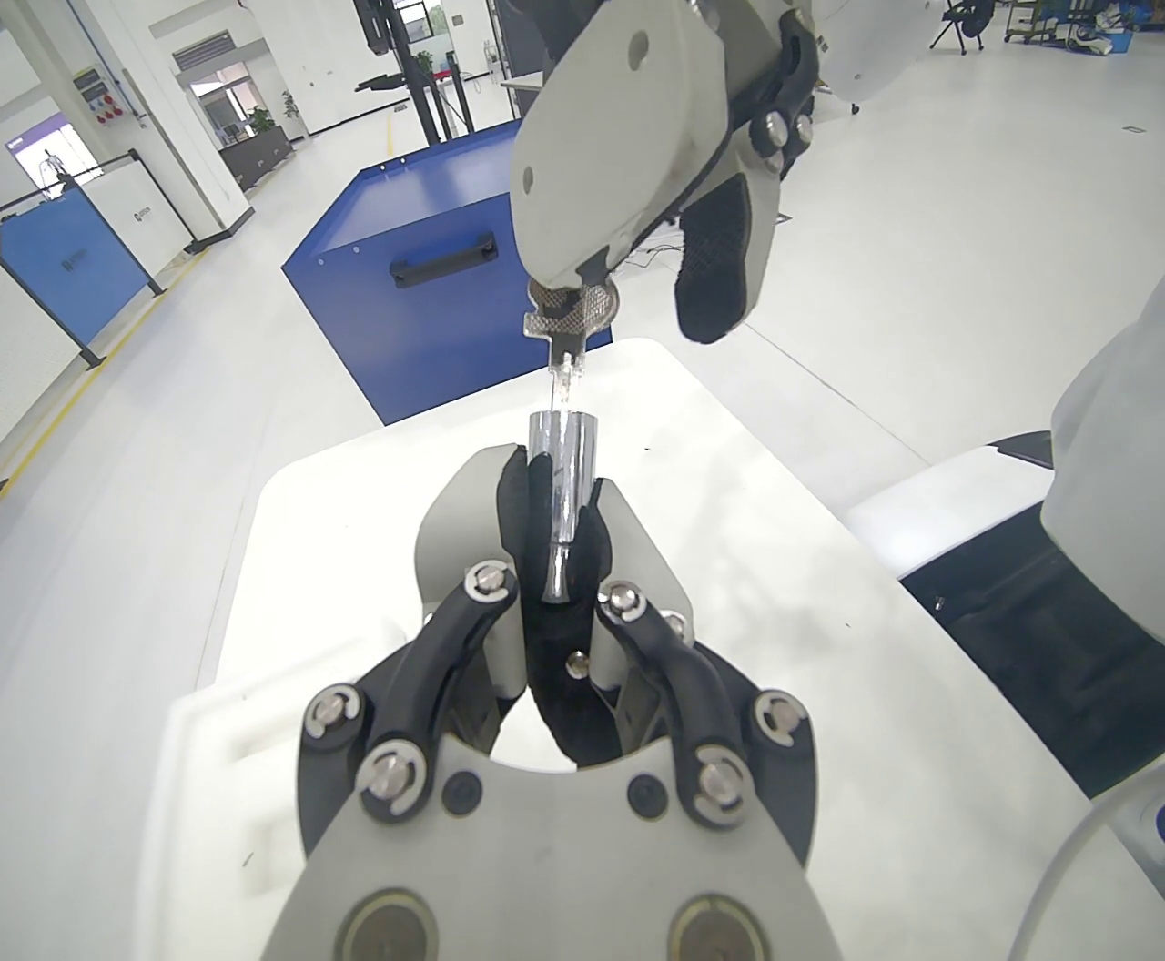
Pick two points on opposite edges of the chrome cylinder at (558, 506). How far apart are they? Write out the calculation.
Real size ~ 5.2 cm
Opposite edges: (554, 601), (563, 412)
Apparent size = sqrt((563 - 554)**2 + (601 - 412)**2) = 189 px
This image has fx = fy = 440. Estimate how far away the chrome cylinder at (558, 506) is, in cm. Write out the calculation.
Distance = focal length * real size / apparent size = 440 * 5.2 / 189 = 12.1 cm
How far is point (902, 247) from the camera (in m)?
1.80
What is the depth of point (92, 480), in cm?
196.9
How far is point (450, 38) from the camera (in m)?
4.33
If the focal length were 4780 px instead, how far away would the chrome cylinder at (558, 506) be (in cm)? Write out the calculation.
Distance = focal length * real size / apparent size = 4780 * 5.2 / 189 = 131.5 cm
